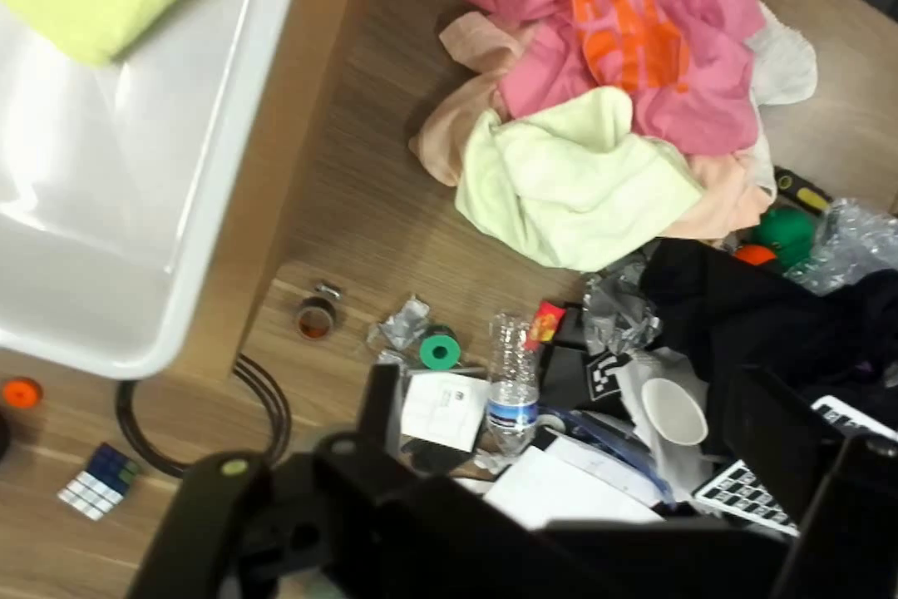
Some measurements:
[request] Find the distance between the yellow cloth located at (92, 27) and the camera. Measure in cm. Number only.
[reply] 35.3
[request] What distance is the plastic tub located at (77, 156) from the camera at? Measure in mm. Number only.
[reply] 396
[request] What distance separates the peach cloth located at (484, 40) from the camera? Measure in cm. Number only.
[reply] 61.4
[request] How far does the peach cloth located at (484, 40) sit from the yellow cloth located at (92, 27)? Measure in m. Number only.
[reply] 0.370
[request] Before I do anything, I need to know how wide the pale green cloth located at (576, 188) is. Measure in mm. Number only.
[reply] 180
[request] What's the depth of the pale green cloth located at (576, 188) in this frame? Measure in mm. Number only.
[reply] 603
